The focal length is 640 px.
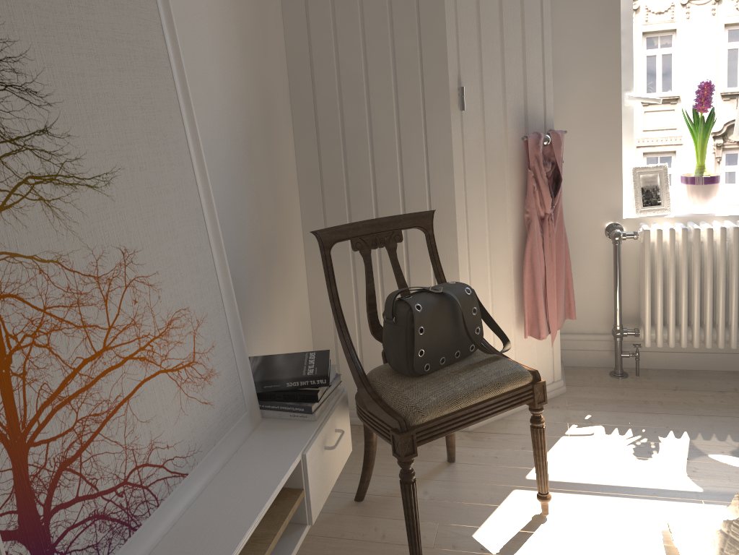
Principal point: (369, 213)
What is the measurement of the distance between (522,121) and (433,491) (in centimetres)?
137

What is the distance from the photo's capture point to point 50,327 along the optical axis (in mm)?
1077

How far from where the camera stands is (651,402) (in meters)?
2.57

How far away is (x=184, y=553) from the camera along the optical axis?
121 cm

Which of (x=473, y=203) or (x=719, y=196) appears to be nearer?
(x=473, y=203)

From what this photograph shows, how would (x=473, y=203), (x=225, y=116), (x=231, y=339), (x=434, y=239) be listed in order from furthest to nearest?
(x=473, y=203) → (x=434, y=239) → (x=225, y=116) → (x=231, y=339)

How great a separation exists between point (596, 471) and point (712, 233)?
110 centimetres

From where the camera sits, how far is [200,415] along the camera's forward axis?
1464 mm

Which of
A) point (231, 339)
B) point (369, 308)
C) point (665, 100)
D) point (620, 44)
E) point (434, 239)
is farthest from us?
point (665, 100)

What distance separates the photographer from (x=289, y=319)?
92.5 inches

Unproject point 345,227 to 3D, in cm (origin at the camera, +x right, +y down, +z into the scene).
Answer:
(-8, 5, 205)

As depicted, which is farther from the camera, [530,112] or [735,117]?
[735,117]

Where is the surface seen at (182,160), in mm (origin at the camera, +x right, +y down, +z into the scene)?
(-453, -129, 1545)

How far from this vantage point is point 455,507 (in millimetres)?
2002

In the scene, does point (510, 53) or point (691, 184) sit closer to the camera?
point (510, 53)

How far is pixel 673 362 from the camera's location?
286cm

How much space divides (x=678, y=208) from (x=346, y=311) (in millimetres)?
1636

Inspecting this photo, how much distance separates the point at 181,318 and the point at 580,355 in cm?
211

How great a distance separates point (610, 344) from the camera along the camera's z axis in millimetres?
2920

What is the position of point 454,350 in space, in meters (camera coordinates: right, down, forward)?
(0.25, 0.41, 1.89)

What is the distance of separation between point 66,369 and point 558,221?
1996mm

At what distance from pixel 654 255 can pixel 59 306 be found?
2.37m

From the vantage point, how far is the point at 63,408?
3.54 feet
